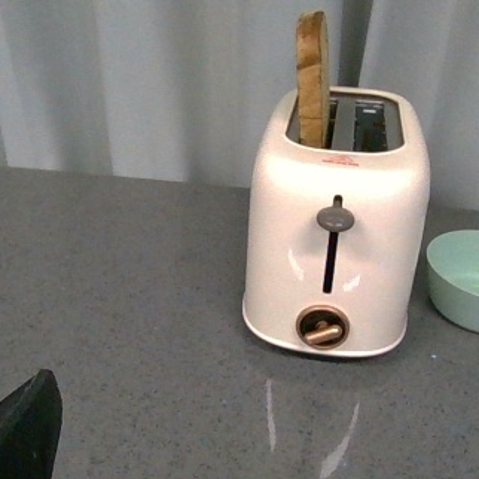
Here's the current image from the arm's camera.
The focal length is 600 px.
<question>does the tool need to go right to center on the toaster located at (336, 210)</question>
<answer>yes</answer>
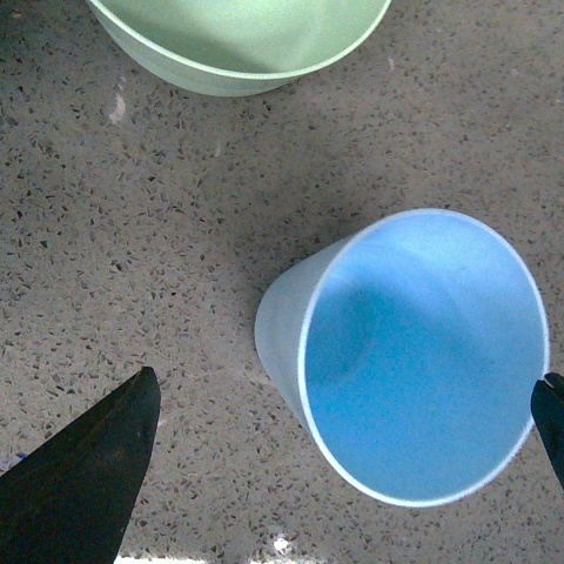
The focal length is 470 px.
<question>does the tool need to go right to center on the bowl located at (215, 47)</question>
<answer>no</answer>
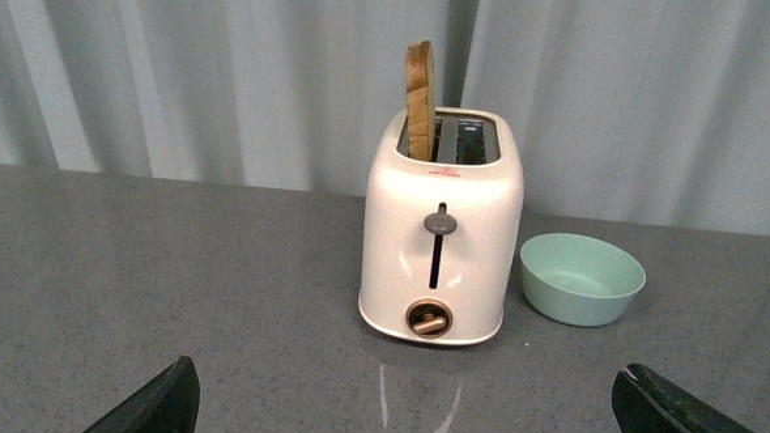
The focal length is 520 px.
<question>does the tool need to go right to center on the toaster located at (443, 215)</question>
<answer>yes</answer>
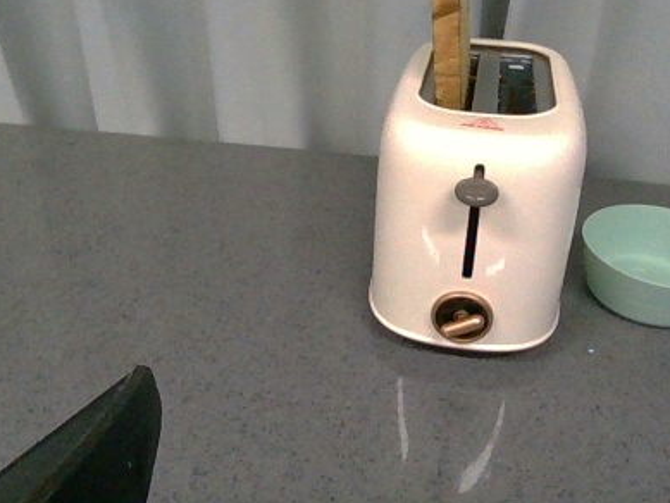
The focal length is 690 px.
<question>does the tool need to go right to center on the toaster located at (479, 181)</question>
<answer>yes</answer>
